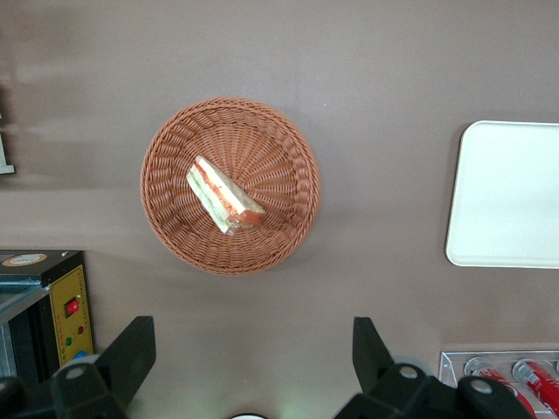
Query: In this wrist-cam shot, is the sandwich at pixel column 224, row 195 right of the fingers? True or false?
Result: False.
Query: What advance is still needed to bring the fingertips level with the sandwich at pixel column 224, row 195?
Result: 36cm.
